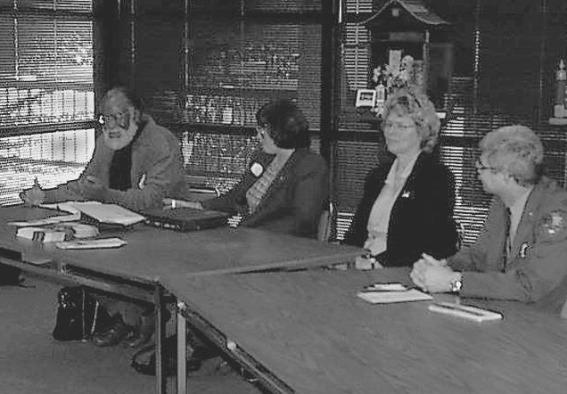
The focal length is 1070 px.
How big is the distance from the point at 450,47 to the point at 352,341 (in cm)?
357

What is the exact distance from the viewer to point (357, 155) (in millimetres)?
6546

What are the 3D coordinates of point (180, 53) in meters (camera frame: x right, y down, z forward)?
(-0.68, -0.95, 7.09)

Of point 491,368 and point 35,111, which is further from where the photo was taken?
point 35,111

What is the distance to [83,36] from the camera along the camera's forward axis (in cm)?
727

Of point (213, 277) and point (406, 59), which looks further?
point (406, 59)

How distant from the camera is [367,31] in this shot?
6.33 meters

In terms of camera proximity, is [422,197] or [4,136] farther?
[4,136]

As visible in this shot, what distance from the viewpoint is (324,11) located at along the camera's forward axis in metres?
6.53

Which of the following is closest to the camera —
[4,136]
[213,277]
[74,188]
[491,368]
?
[491,368]

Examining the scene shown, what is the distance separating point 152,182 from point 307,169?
34.4 inches

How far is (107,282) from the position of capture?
3794 mm

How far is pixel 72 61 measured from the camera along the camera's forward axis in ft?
23.7

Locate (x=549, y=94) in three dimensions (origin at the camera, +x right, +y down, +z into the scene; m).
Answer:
(1.46, -0.56, 5.84)

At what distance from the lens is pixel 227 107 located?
699 centimetres

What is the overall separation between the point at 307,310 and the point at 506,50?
3418mm

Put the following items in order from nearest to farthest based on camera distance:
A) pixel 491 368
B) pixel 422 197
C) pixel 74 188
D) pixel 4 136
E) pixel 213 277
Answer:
pixel 491 368 < pixel 213 277 < pixel 422 197 < pixel 74 188 < pixel 4 136

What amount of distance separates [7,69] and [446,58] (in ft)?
9.14

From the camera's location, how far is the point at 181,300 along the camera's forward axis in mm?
3226

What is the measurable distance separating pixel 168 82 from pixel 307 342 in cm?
475

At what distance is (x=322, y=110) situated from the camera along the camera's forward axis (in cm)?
660

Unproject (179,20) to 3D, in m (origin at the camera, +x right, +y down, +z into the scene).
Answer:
(-0.69, -1.16, 7.07)

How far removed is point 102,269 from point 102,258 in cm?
14
